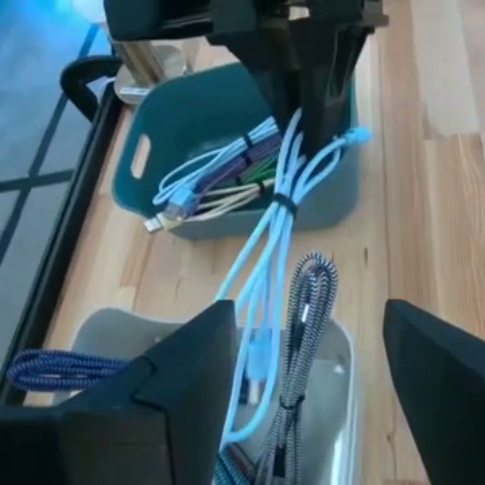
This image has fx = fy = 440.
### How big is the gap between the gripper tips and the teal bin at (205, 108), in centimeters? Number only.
36.3

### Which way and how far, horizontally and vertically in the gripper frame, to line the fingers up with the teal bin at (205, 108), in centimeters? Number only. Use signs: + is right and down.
[-7.7, -3.7]

